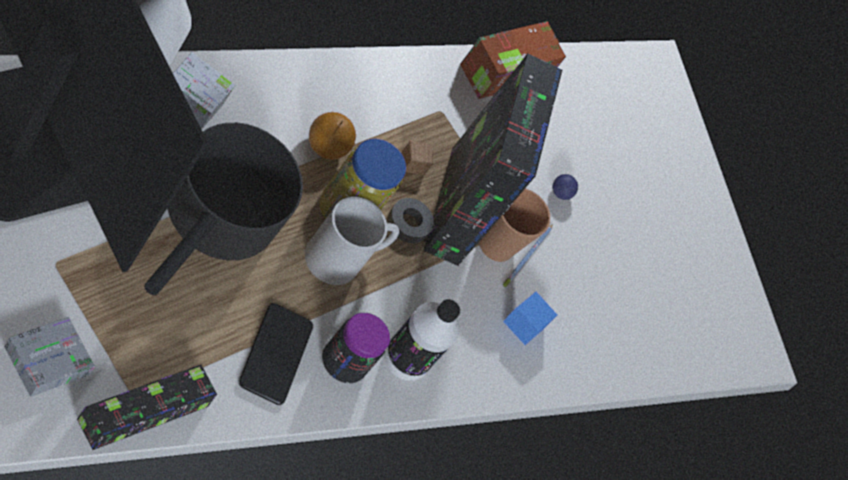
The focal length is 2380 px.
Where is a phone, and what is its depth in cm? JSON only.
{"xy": [276, 354], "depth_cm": 324.6}
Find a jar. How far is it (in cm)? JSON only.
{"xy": [356, 347], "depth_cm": 320.1}
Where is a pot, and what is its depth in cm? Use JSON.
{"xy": [232, 198], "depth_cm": 334.5}
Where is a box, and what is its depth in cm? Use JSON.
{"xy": [202, 87], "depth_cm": 335.6}
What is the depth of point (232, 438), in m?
3.168
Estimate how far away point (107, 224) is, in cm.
308.5
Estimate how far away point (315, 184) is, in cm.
341.8
